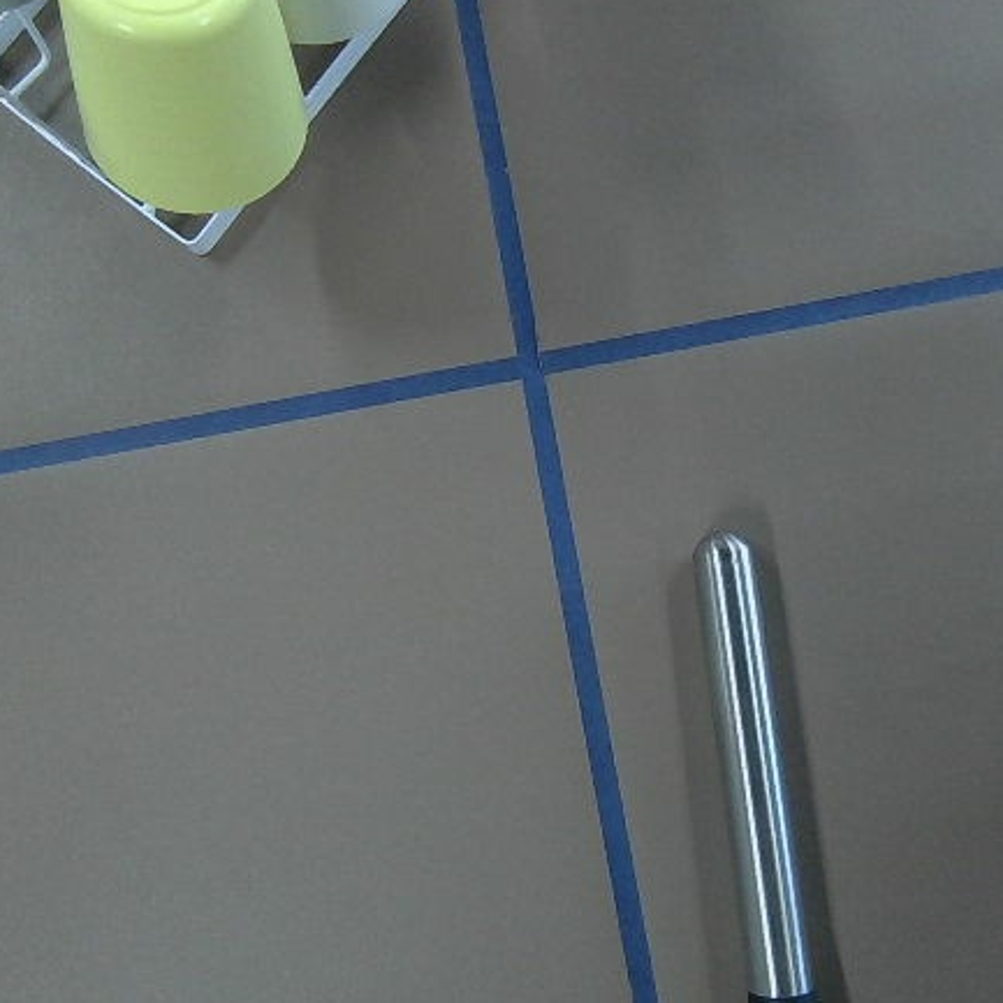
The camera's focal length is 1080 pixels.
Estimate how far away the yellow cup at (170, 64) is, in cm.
32.5
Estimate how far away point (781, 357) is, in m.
0.441
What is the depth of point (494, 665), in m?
0.434
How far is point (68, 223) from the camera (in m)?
0.457
